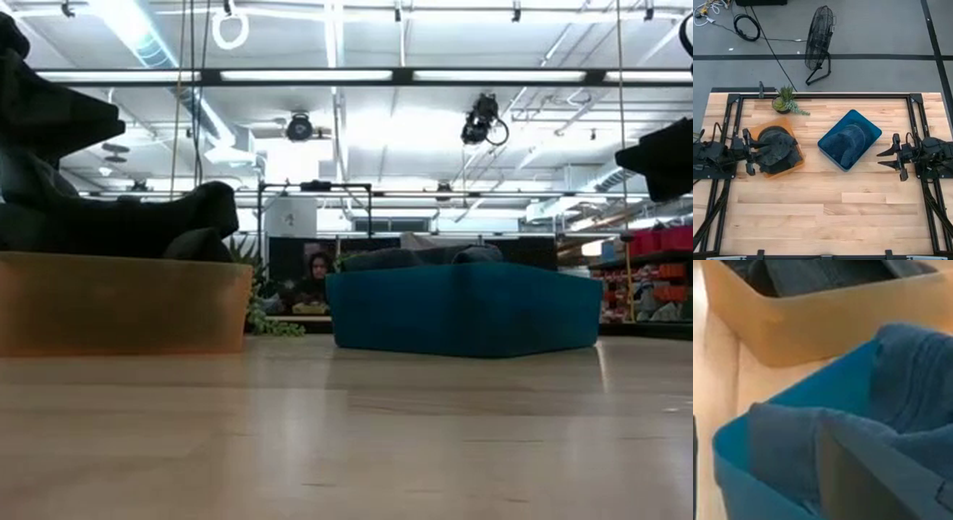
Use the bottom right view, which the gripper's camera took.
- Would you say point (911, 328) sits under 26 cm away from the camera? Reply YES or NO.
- NO
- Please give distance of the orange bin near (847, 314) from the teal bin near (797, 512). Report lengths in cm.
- 25.5 cm
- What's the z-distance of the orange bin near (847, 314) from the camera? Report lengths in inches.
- 17.4 in
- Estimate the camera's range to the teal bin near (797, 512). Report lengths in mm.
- 216 mm
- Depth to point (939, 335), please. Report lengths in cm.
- 31.5 cm
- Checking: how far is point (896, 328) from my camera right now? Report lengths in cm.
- 33.7 cm
